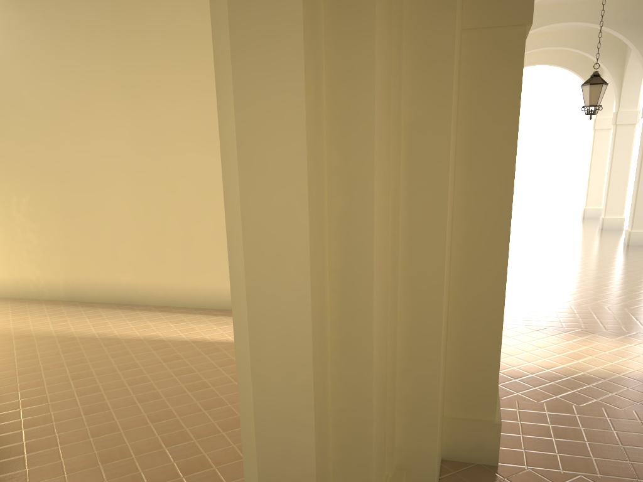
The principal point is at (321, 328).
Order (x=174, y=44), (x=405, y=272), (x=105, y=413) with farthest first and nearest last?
(x=174, y=44) > (x=105, y=413) > (x=405, y=272)

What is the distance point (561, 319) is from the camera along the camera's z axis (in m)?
9.26

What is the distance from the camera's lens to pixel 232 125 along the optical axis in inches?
117

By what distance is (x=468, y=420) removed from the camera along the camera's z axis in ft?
16.1

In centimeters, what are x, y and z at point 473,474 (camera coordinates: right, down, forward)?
(134, 128, 484)

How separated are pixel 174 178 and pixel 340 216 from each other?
7753 millimetres

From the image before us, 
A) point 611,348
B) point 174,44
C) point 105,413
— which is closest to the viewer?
point 105,413

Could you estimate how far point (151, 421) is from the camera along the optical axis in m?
5.97

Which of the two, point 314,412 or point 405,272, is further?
point 405,272

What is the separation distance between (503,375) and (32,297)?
9597 millimetres

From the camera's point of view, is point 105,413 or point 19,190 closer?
point 105,413

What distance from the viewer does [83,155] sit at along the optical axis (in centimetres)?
1023

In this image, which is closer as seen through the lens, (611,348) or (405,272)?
(405,272)

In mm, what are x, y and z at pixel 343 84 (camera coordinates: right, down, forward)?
(108, -1222, 2749)

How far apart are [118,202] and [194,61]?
2926mm

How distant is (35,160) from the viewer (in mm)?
10537

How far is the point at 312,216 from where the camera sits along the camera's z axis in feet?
8.84

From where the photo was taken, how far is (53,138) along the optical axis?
10.3 m

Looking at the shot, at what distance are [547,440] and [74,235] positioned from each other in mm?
9373

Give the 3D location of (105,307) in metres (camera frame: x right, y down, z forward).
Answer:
(-4.23, -0.42, 10.75)

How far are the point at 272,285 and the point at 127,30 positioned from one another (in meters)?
8.68

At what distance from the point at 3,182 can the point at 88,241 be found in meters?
2.10

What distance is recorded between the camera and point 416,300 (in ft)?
12.3
